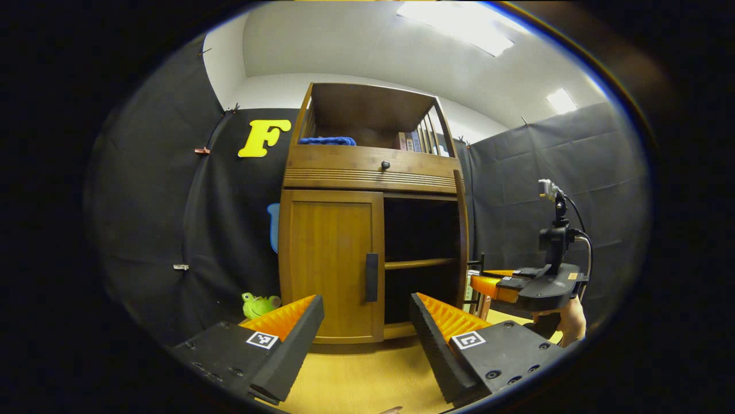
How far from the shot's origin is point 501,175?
110.3cm

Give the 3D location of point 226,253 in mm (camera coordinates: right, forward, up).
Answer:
(-733, 732, -265)

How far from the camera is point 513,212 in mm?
988

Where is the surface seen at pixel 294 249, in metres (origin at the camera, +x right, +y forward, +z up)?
(-0.188, 0.447, -0.121)

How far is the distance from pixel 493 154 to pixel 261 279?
73.30 inches

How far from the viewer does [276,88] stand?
1441mm

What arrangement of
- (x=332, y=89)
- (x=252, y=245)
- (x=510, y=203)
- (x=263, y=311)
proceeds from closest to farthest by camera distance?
(x=263, y=311), (x=332, y=89), (x=252, y=245), (x=510, y=203)

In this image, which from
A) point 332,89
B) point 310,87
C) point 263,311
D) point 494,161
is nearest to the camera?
point 263,311

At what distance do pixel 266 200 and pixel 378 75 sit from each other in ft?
7.160

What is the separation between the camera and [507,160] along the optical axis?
104.3 centimetres

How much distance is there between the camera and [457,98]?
1920 millimetres

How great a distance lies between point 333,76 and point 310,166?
216.1 cm

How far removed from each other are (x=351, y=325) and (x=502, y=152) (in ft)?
5.146

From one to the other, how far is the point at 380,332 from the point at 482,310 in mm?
330

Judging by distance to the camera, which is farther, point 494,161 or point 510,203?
point 494,161

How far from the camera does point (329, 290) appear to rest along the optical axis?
1.470 feet

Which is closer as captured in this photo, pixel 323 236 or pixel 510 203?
pixel 323 236

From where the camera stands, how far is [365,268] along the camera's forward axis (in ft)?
1.554

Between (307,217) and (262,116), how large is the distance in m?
1.018

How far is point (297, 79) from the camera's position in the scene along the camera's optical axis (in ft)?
5.098

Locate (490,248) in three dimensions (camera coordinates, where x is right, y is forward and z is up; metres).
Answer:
(0.916, 1.112, -0.331)

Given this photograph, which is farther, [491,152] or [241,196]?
[491,152]

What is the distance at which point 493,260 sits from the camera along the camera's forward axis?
3.480 ft
